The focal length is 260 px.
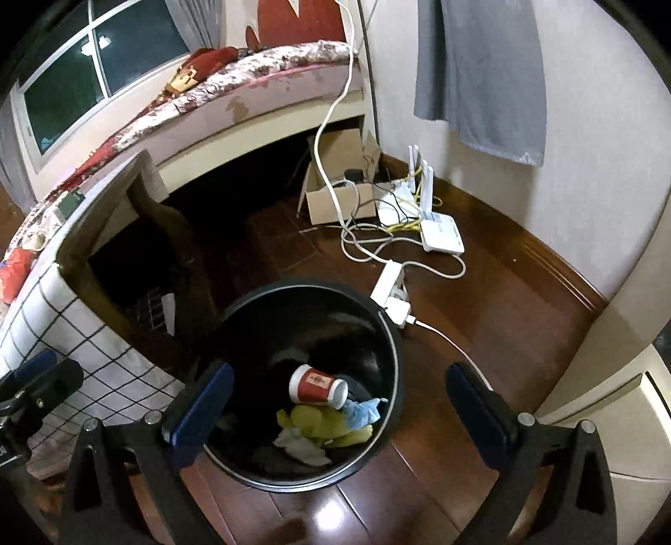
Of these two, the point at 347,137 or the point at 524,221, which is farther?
the point at 347,137

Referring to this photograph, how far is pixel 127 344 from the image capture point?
0.581 ft

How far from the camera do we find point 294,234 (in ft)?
2.541

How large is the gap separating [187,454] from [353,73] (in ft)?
3.116

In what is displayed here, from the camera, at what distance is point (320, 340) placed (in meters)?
0.394

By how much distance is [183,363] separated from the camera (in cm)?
25.6

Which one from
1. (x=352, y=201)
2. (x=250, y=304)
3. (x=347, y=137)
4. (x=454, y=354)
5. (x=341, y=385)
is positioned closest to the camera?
(x=250, y=304)

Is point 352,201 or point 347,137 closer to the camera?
point 352,201

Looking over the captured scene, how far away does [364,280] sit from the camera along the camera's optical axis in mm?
614

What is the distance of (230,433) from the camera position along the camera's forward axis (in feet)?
0.860

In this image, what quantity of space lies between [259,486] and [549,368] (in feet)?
1.801

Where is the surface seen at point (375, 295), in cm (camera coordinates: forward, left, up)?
(50.3, -7.4, -1.4)

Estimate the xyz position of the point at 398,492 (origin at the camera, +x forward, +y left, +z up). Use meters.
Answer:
(0.316, -0.099, -0.334)

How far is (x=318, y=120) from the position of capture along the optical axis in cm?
70.6

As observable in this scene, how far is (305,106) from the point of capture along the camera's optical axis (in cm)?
64.7

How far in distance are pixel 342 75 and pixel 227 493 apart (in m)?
1.125

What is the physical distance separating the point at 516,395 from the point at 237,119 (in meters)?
0.942
